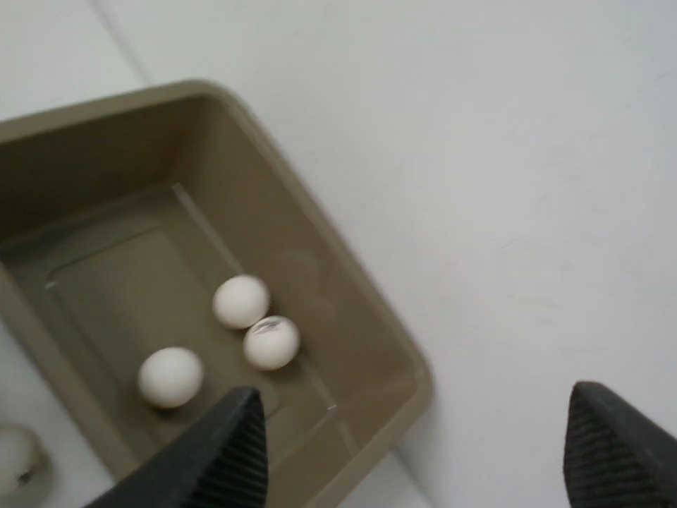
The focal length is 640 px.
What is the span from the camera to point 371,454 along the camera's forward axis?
0.423 m

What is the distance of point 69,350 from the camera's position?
0.449 meters

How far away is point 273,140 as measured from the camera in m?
0.522

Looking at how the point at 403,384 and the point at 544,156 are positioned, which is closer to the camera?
the point at 544,156

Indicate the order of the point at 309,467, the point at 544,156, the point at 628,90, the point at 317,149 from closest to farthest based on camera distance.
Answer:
the point at 628,90 < the point at 544,156 < the point at 309,467 < the point at 317,149

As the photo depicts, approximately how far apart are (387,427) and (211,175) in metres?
0.248

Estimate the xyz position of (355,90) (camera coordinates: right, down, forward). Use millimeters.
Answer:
(12, -115, 453)

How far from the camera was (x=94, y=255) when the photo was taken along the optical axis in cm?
49.1

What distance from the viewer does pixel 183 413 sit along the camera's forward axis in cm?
46.8

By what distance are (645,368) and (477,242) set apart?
0.440ft

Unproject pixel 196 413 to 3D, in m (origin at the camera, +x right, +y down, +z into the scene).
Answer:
(-0.102, 0.115, 0.473)

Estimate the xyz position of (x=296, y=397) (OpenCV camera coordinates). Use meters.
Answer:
(-0.034, 0.116, 0.521)

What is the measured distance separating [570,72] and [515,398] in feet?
0.765

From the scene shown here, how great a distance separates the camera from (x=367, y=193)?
0.479m

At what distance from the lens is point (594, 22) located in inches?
13.24

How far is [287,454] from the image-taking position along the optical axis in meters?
0.491

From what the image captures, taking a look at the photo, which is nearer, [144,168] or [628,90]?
[628,90]

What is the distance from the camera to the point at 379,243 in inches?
19.24

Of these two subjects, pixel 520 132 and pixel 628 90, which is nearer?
pixel 628 90

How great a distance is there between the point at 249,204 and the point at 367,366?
6.33 inches

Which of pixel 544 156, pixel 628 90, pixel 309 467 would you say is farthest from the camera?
pixel 309 467

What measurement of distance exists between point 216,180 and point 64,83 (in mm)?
149

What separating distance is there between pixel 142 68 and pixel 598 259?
428 mm
